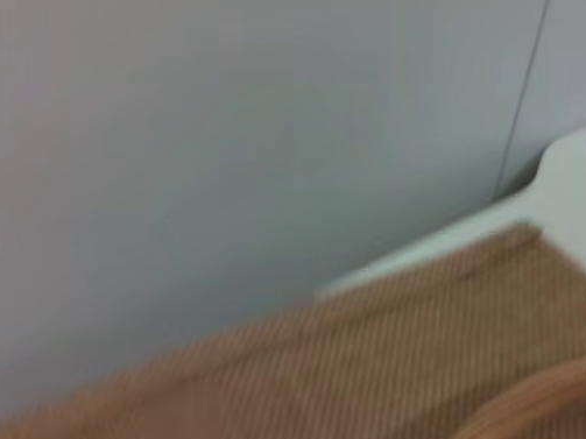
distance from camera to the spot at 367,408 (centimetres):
24.8
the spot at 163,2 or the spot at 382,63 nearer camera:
spot at 163,2
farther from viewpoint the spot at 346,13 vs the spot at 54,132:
spot at 346,13
